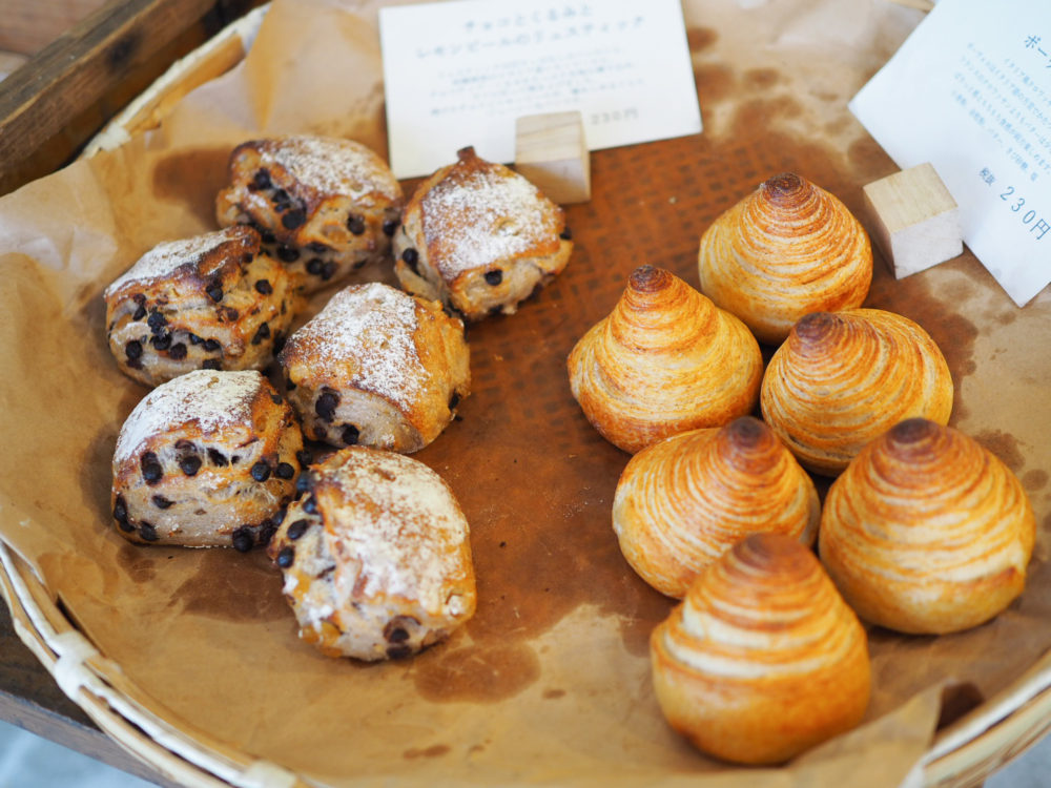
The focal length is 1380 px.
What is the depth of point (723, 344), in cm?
53.6
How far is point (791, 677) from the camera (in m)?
0.425
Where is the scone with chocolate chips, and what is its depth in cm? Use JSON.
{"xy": [375, 556], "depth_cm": 48.9}
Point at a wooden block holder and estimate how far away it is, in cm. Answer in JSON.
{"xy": [913, 220], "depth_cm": 58.4}
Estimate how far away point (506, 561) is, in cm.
54.4
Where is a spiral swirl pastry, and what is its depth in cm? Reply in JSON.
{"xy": [761, 656], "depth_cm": 42.5}
